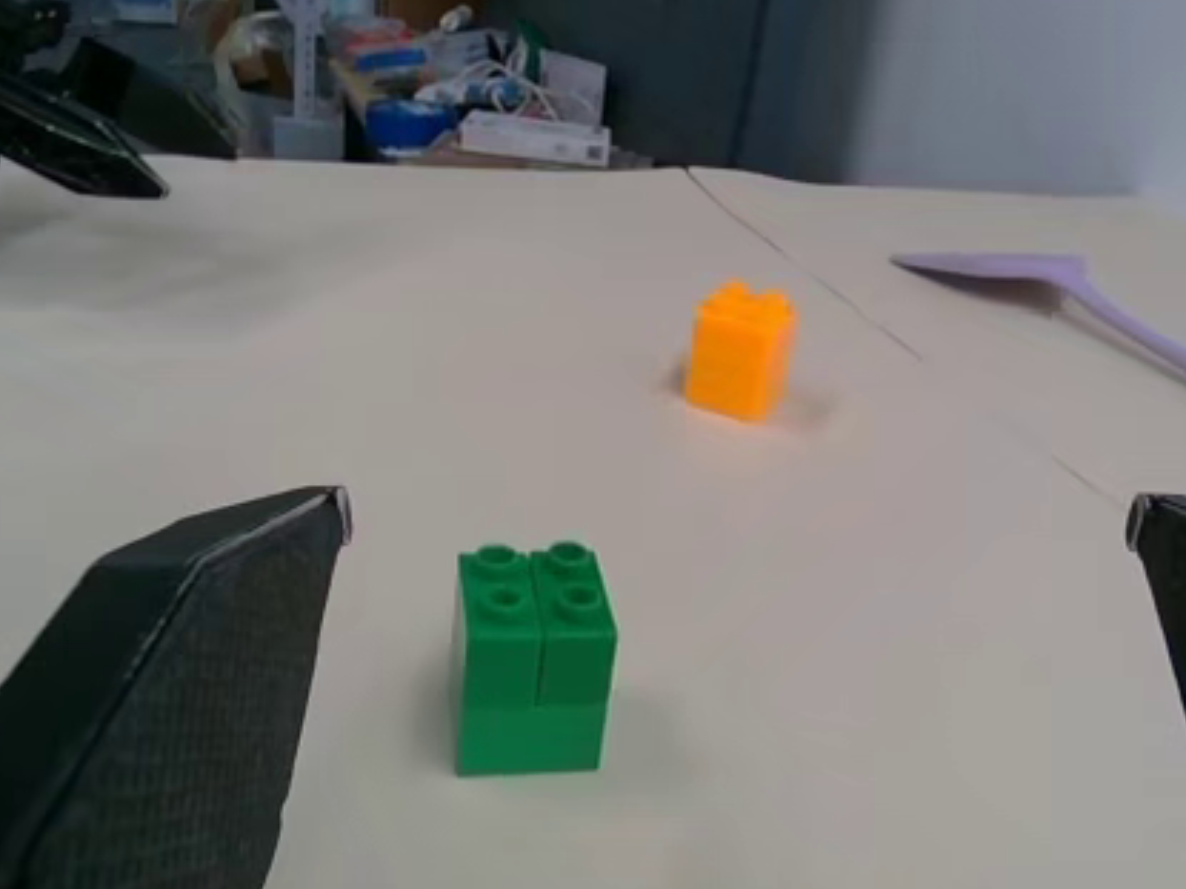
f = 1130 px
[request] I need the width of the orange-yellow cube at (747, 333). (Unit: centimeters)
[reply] Just about 3.6 centimeters.
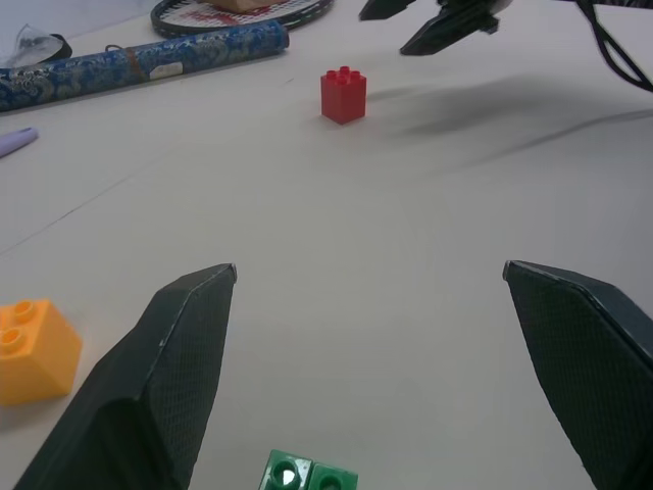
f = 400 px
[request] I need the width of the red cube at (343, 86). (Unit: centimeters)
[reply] Just about 4.0 centimeters.
